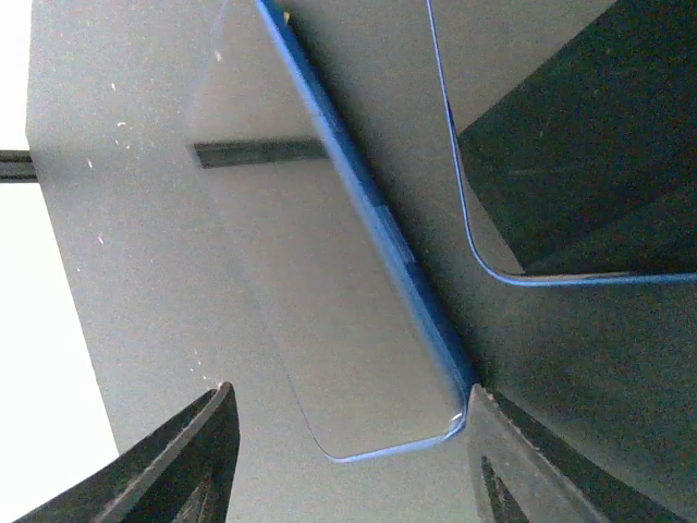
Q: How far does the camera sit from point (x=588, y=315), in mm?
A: 83 mm.
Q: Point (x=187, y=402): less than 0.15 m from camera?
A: Nope.
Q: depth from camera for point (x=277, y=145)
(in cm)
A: 14.0 cm.
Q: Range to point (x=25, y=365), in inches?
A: 17.6 in.
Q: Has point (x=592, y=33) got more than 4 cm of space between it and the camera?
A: Yep.
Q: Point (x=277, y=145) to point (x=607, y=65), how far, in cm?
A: 9.7 cm.
